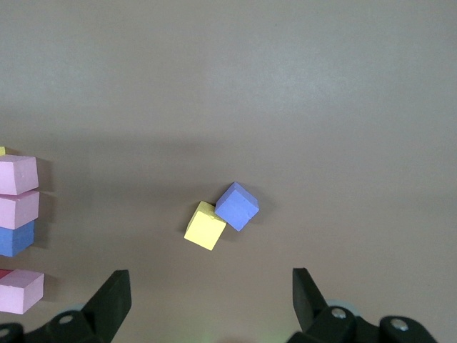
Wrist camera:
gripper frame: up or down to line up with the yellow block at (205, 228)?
down
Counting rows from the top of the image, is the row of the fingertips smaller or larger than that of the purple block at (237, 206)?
larger
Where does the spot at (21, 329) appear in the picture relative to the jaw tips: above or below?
below
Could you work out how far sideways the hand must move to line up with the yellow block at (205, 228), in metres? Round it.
0.03 m left
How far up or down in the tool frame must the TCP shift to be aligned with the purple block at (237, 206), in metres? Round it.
0.04 m down
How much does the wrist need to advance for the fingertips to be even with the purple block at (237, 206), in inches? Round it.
13 in
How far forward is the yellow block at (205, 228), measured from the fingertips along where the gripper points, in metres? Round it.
0.34 m
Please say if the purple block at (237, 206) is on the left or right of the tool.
right
